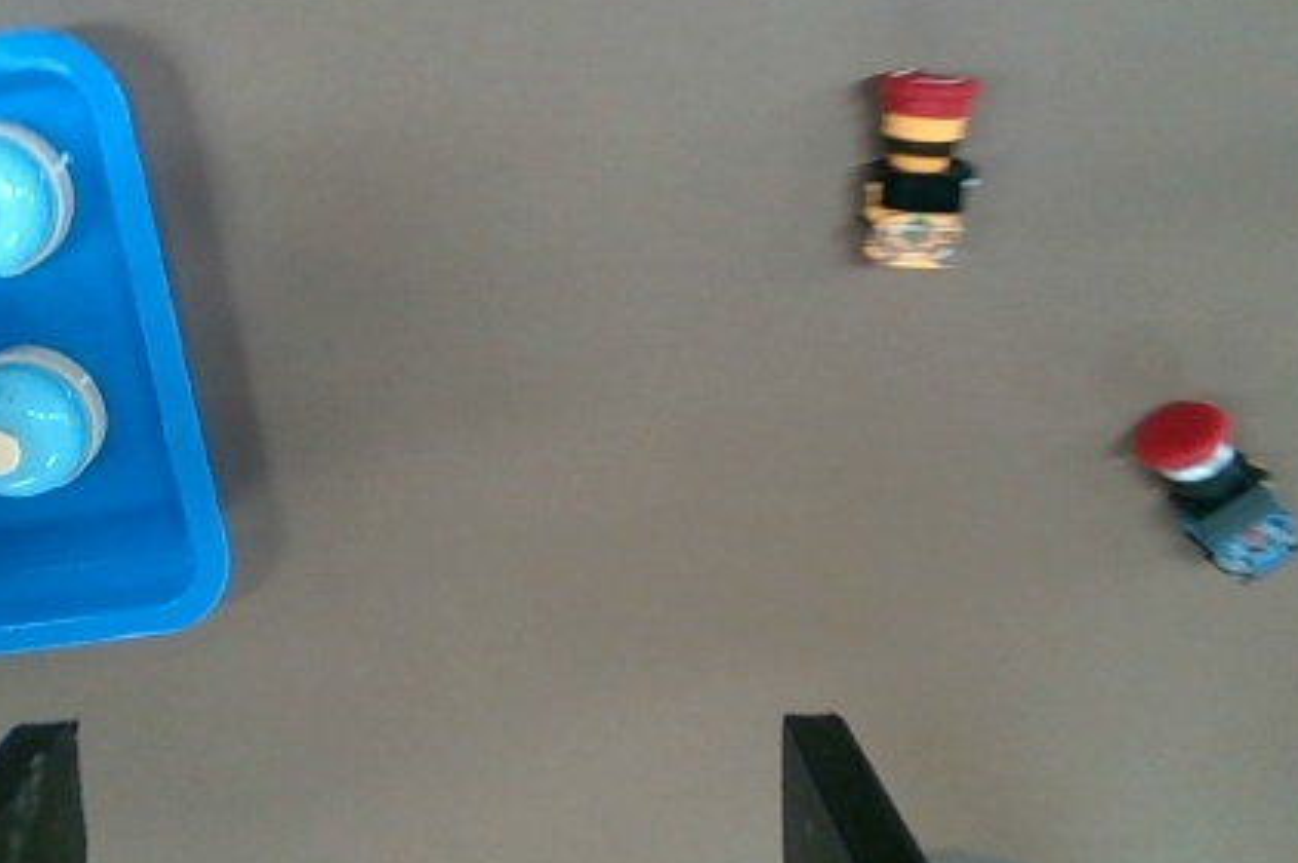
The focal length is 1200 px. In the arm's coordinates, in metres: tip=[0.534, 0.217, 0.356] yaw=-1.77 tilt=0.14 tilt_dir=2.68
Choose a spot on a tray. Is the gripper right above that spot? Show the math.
Tray: pixel (183, 457)
Where the gripper would land: (506, 234)
Gap right in the picture ≈ -0.137 m
Gap up in the picture ≈ -0.088 m
Picture right, in the arm's axes = (cos(yaw), sin(yaw)) = (cos(-1.77), sin(-1.77)) = (-0.198, -0.980)
Picture up, in the arm's axes = (-sin(yaw), cos(yaw)) = (0.980, -0.198)
Move = gap right × picture right + gap up × picture up = -0.137 × (-0.198, -0.980) + (-0.088) × (0.980, -0.198) = (-0.059, 0.152) m
New position = tip + move = (0.534, 0.217) + (-0.059, 0.152) = (0.475, 0.369) m
Length of the move = √((-0.059)² + 0.152²) = 0.163 m
Lined up (within 0.02 m)? 0.163 ≥ 0.02, so no
